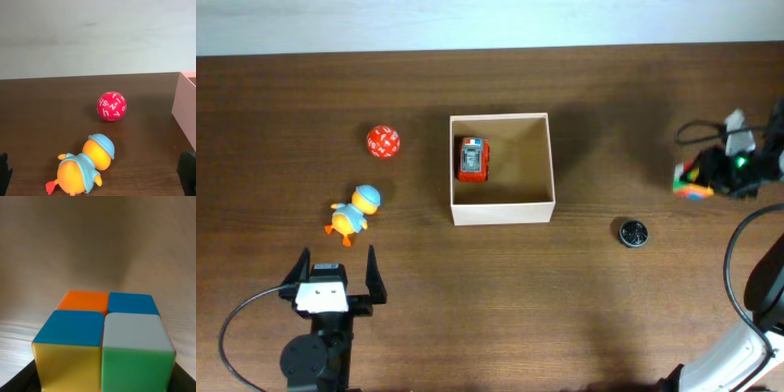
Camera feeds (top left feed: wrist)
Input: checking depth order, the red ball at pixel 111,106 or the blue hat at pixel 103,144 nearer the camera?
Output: blue hat
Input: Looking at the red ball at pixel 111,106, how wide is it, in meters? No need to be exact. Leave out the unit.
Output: 0.06
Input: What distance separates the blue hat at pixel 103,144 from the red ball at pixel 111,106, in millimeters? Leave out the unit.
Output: 107
